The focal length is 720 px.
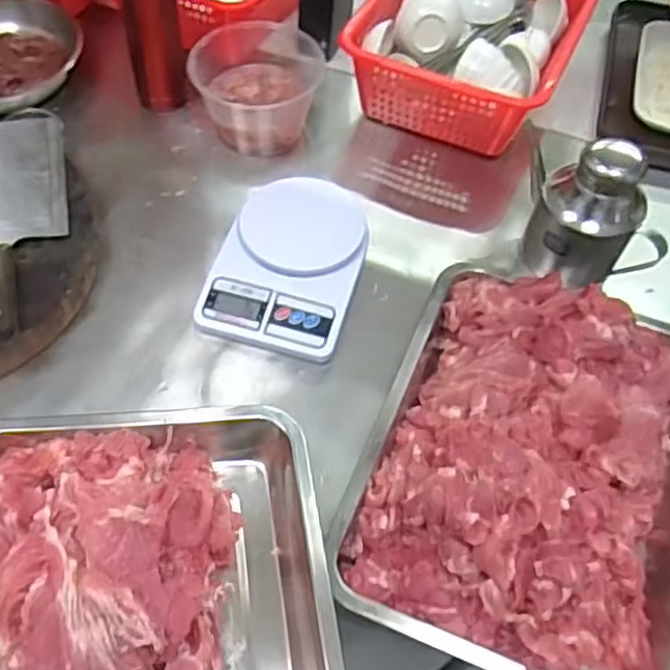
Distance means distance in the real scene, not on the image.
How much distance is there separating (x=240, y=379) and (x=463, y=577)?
0.259m

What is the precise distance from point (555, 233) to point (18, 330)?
49.5 cm

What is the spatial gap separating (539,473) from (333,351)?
0.218 metres

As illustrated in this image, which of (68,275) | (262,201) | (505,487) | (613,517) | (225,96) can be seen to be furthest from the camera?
(225,96)

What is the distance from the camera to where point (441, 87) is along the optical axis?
75.9 centimetres

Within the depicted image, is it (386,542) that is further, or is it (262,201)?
(262,201)

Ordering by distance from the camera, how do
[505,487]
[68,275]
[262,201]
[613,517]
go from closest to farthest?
[505,487], [613,517], [68,275], [262,201]

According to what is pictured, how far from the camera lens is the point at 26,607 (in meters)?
0.429

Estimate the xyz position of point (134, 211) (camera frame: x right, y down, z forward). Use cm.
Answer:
(-21.1, -12.8, 75.4)

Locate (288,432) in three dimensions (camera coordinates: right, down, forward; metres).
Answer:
(-0.036, 0.074, 0.540)

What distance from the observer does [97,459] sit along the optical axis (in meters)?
0.504

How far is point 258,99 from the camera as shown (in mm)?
806

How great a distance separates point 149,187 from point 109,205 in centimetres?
4.8

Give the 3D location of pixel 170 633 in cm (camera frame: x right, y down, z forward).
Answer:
(-10.6, 19.3, 44.3)

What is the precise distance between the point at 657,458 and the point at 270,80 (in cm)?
54.7

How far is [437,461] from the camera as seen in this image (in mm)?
552

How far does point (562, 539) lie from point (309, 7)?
637mm

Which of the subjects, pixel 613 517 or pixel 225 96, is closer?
pixel 613 517

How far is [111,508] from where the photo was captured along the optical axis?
0.479 meters

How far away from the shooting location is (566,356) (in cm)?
61.1

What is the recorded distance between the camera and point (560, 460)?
22.40 inches

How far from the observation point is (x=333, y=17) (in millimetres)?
868

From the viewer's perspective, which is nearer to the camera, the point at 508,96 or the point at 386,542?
the point at 386,542
